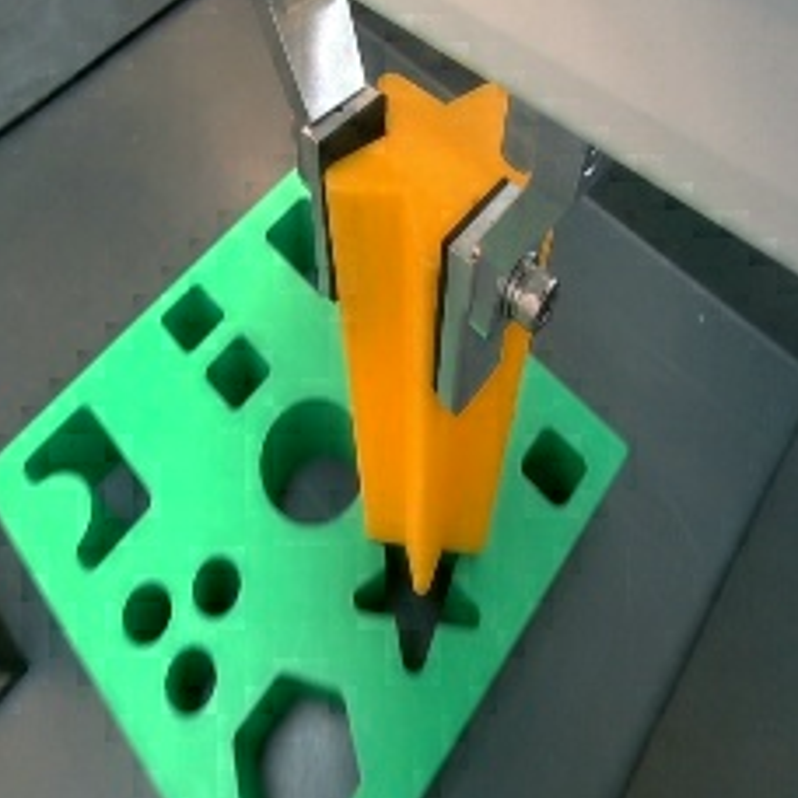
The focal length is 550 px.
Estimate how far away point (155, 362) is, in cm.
28.3
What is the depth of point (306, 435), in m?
0.298
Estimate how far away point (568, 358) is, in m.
0.342
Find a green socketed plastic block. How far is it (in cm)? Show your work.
Location: (194, 533)
Endpoints: (108, 351), (472, 715)
Size in pixels = √((472 - 108)² + (715 - 351)²) = 515 px
True size ≈ 22.4 cm
Distance = focal length · true size / size in pixels = 550 · 22.4 / 515 = 23.9 cm
